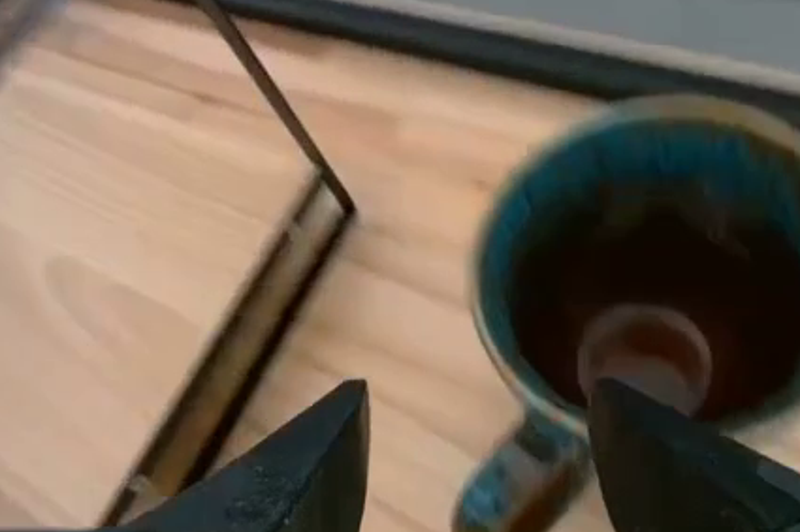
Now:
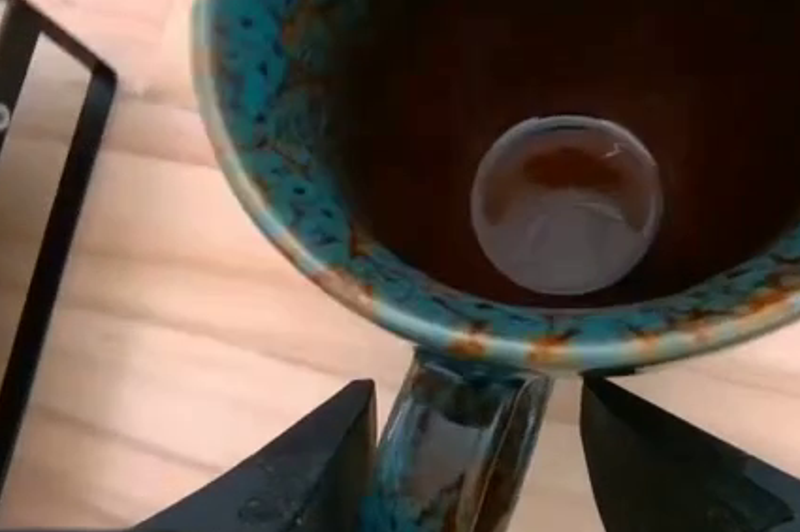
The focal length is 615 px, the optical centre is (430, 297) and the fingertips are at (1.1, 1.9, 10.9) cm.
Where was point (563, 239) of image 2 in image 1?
[648, 385]
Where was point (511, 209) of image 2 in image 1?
[609, 362]
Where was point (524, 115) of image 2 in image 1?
[621, 300]
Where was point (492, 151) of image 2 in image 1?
[598, 320]
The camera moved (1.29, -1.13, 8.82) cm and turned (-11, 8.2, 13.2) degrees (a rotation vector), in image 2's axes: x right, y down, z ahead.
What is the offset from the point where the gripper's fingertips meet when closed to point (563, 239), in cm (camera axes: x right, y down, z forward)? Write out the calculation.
Same point in image 1: (648, 385)
Lens distortion: small, but the parallax is too slight for a reliable depth
Estimated depth: about 15.0 cm
Right of the camera = (x - centre x) * depth / focal length = (563 - 430) * 15.0 / 615 = 3.2 cm
Down from the camera = (y - centre y) * depth / focal length = (239 - 297) * 15.0 / 615 = -1.4 cm
From the fingertips = (right, down, depth) - fingertips = (3.2, -1.4, 15.0) - (1.1, 1.9, 10.9) = (2.1, -3.3, 4.1) cm
Would the fingertips close on that exact spot? no
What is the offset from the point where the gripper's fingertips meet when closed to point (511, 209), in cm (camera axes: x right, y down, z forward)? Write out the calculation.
Same point in image 1: (609, 362)
Lens distortion: small
With the camera's turn undone = (609, 362) rotated by (11, -8.2, -13.2) degrees = (514, 213)
Parallax in y = 213 - 209 = 4 px, too small to triangulate
Estimated depth: about 15.3 cm
Right of the camera = (x - centre x) * depth / focal length = (511 - 430) * 15.3 / 615 = 2.0 cm
Down from the camera = (y - centre y) * depth / focal length = (209 - 297) * 15.3 / 615 = -2.2 cm
From the fingertips = (right, down, depth) - fingertips = (2.0, -2.2, 15.3) - (1.1, 1.9, 10.9) = (0.9, -4.1, 4.4) cm
Would the fingertips close on that exact spot? no
